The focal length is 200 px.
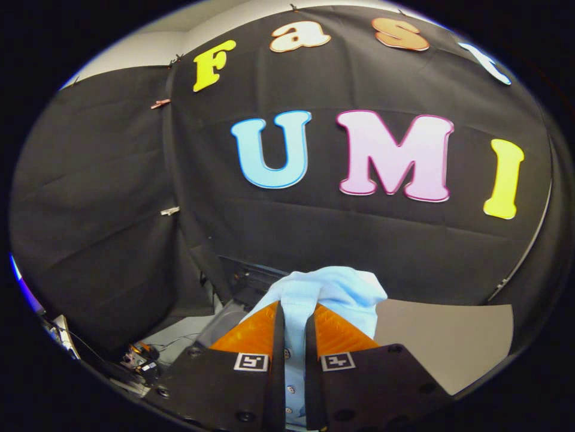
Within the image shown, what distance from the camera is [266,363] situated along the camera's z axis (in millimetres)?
58

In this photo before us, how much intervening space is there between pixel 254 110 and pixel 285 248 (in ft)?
2.125

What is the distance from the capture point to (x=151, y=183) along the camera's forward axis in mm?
850

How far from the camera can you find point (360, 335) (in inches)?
3.26

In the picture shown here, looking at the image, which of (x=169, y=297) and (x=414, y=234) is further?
(x=169, y=297)

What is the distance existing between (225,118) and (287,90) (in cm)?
29.0

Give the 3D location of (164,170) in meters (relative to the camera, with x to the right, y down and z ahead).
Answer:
(-0.673, -0.293, 0.894)

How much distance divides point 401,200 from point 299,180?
1.149 ft

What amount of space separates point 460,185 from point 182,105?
4.077ft

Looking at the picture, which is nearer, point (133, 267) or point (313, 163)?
point (313, 163)

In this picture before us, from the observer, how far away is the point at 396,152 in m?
0.482

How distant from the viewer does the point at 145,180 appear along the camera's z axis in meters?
0.819

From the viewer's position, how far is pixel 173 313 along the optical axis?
115.3 cm

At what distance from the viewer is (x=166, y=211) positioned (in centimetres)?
93.5

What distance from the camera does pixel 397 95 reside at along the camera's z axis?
0.396 meters

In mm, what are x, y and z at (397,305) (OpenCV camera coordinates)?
(337, 313, 477)

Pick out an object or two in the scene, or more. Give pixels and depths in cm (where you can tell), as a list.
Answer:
- pale blue shirt (321, 294): 14.1 cm
- black cloth wall (105, 210)
- flat grey panel (447, 342)
